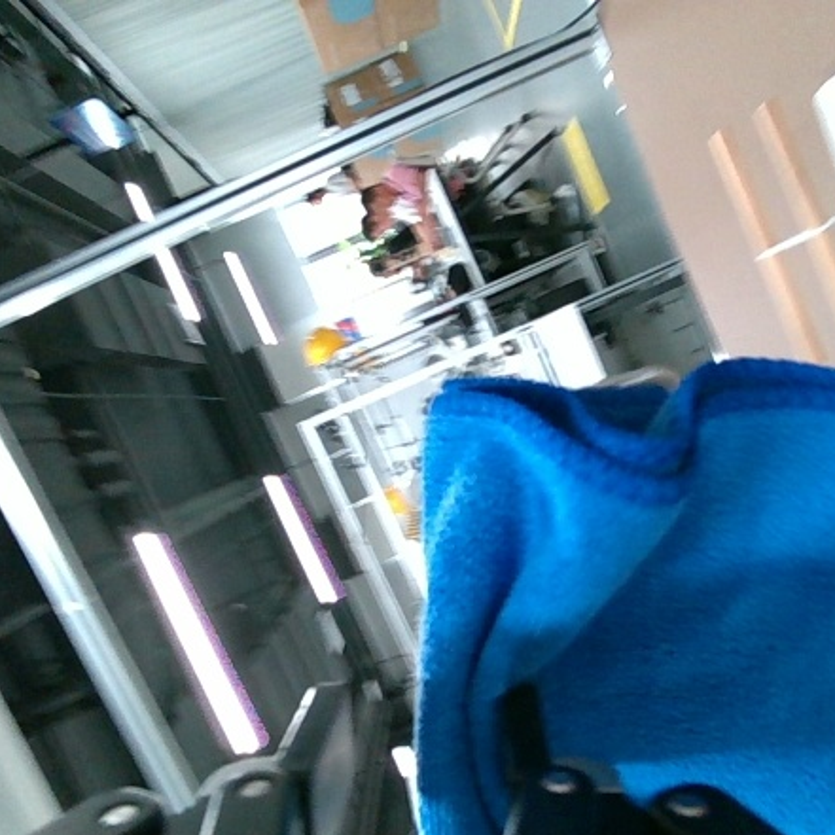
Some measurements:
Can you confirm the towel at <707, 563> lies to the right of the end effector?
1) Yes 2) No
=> 1) Yes
